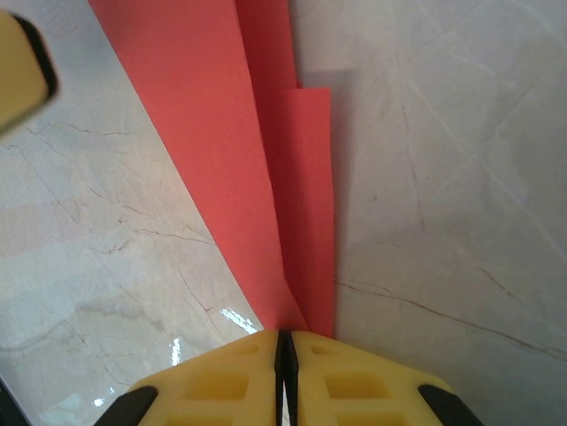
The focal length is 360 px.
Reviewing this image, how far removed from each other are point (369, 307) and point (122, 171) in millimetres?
95

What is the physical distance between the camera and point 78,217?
15.3cm

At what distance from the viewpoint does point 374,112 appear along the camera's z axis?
6.8 cm

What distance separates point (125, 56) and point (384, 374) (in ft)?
0.345

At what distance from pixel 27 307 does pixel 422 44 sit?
26.5cm

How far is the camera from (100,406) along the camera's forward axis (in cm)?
18.9

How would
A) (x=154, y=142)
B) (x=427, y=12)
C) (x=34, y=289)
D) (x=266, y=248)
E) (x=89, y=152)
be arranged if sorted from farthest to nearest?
(x=34, y=289), (x=89, y=152), (x=154, y=142), (x=266, y=248), (x=427, y=12)

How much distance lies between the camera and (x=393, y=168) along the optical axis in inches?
2.67

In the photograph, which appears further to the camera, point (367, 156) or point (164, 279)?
point (164, 279)

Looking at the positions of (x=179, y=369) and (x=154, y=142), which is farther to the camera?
(x=154, y=142)

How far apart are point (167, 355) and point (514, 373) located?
0.372ft

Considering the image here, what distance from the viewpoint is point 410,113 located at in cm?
6.4

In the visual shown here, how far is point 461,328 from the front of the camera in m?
0.067

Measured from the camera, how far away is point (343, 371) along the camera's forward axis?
69 millimetres

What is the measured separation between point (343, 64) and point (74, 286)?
16.6cm

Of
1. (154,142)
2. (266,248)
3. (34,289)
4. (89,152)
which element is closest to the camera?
(266,248)

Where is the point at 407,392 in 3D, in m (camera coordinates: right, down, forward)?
(0.021, 0.030, 0.061)

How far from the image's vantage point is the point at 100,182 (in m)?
0.136

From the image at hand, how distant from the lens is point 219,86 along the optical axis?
0.270 ft

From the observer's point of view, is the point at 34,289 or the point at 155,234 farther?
the point at 34,289

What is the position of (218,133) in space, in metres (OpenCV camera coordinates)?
(-0.016, -0.019, 0.087)

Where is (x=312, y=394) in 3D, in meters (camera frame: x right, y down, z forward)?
(0.005, 0.031, 0.060)

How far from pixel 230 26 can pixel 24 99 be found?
4.2cm
